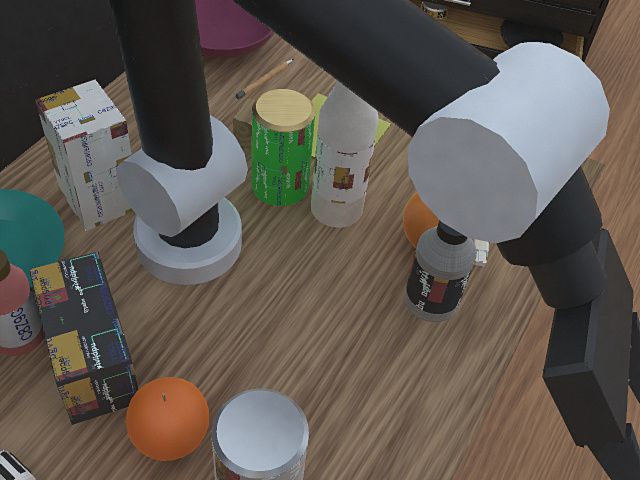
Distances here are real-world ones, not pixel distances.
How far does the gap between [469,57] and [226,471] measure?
345 millimetres

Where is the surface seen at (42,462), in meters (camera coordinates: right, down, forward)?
(-0.240, 0.193, 0.674)

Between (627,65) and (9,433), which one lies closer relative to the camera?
(9,433)

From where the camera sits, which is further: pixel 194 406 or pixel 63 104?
pixel 63 104

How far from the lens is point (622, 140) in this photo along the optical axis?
2320 mm

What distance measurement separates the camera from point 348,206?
84.5cm

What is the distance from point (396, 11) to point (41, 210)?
51.9 cm

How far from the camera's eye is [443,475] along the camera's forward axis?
693 millimetres

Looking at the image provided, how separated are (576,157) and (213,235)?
0.440 m

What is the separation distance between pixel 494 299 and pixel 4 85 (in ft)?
2.299

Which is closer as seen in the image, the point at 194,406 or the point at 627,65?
the point at 194,406

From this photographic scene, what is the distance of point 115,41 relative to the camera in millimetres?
1214

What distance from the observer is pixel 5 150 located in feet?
3.612

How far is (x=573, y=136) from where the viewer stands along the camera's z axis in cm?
44.0

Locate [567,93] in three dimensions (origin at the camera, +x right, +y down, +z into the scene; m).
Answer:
(0.141, -0.083, 0.444)

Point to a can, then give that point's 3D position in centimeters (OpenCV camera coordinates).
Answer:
(282, 146), at (-3.9, -9.7, 80.6)

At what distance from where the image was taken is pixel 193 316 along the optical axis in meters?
0.781

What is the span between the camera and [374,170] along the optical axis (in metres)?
0.931
